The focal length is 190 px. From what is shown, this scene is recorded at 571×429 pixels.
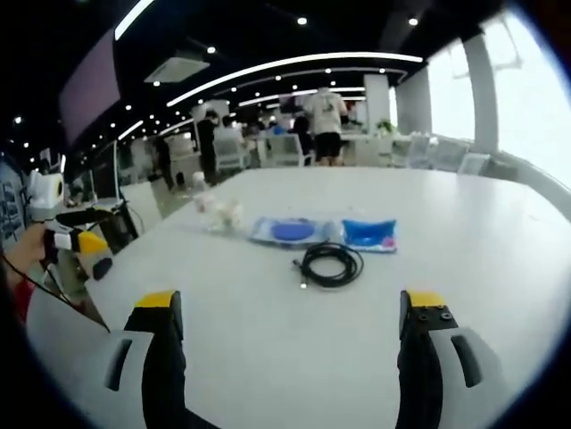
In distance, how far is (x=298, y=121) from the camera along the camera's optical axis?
8.048 ft

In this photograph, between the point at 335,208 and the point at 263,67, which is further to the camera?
the point at 263,67

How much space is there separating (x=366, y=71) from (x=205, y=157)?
4765 millimetres

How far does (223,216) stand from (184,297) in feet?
0.779

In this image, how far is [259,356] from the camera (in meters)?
0.200

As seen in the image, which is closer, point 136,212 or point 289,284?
point 289,284

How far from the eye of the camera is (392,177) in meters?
0.822

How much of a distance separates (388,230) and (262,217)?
36.8 cm

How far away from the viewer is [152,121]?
4040 mm

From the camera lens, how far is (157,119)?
415.5cm

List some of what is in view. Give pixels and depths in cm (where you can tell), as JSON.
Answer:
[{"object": "white tabletop", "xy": [375, 357], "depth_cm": 17.2}, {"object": "coiled black cable", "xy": [329, 264]}]

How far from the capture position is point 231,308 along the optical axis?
0.280m

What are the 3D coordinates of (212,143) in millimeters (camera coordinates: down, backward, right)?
(-1145, -2886, -1296)

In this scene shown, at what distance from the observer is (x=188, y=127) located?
472.1 centimetres

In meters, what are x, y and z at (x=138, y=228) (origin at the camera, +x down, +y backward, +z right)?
(0.184, -1.561, -1.618)

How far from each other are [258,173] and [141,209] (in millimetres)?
1509

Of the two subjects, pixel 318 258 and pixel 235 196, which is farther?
pixel 235 196

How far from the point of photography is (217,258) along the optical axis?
41.4 centimetres
